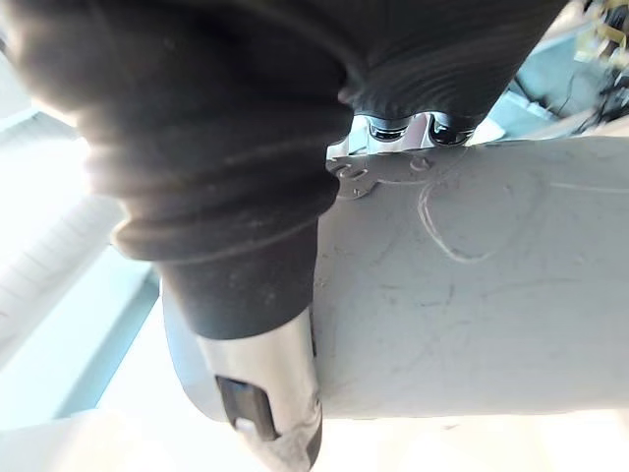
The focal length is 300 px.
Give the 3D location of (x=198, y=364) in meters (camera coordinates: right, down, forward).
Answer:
(-0.031, 0.034, 0.086)

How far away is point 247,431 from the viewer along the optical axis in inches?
3.04

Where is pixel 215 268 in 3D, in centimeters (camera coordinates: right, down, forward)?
(-1.9, 0.4, 6.1)

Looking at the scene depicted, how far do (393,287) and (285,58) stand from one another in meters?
0.062

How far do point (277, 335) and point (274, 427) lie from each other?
26 mm

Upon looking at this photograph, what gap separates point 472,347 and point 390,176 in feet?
0.173

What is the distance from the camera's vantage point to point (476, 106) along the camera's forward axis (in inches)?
3.47

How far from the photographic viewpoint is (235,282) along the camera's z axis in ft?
0.208

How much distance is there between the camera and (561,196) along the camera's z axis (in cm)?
8.4

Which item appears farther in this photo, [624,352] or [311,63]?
[624,352]

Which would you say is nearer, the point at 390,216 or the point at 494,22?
the point at 494,22

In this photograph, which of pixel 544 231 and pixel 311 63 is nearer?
pixel 311 63

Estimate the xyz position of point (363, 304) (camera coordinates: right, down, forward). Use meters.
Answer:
(0.016, 0.016, 0.085)

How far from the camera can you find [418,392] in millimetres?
83

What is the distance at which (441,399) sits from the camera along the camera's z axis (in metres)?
0.083

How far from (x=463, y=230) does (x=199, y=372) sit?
86 mm

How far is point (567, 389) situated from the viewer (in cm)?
7.9

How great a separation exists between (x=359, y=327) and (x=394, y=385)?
0.019 m

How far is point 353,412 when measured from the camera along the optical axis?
0.292ft

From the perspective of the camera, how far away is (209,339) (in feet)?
0.230

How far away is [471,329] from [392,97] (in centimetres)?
6.7
